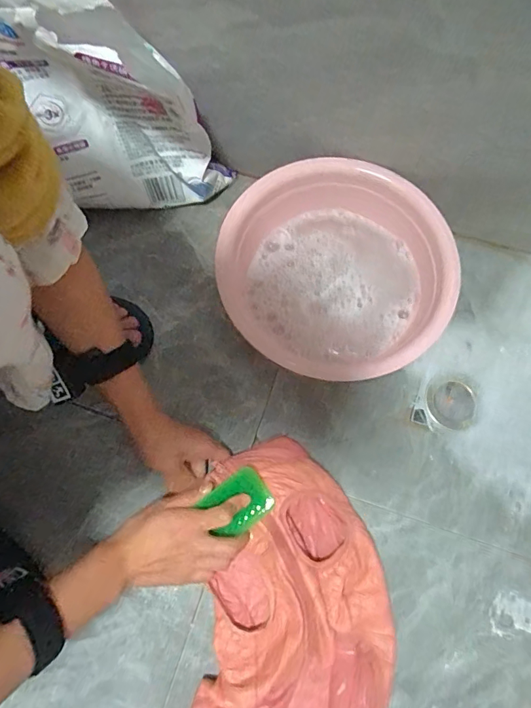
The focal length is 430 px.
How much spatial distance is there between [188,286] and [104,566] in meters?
0.35

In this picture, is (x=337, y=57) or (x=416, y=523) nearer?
(x=337, y=57)

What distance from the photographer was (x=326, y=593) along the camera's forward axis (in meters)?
0.47

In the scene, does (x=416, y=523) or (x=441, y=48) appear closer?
(x=441, y=48)

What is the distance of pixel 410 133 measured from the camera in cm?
46.4

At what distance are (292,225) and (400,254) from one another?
0.15 meters

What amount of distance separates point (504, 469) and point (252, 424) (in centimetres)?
31.7

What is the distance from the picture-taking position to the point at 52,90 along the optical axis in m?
0.49

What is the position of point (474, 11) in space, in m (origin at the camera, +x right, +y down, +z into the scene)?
(0.178, -0.291, 0.338)

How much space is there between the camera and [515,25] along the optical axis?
0.34 m

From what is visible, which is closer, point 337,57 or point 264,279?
point 337,57

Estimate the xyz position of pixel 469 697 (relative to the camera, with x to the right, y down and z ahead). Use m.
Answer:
(0.221, 0.367, 0.465)

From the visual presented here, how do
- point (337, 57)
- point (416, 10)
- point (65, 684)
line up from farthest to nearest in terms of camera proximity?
point (65, 684) > point (337, 57) > point (416, 10)

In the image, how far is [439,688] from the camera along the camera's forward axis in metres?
0.47

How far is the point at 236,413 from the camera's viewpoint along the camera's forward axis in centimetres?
56.3

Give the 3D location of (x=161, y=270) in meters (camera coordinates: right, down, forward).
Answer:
(-0.145, -0.122, 0.619)

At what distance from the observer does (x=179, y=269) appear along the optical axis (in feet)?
2.03

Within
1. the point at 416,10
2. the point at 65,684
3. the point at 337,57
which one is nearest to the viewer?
the point at 416,10

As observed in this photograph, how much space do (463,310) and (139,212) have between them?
486 mm

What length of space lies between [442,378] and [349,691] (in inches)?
14.32

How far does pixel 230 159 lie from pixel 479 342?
0.44 metres

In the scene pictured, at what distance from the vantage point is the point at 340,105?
46.7 centimetres

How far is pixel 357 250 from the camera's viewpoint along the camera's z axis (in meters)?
0.58
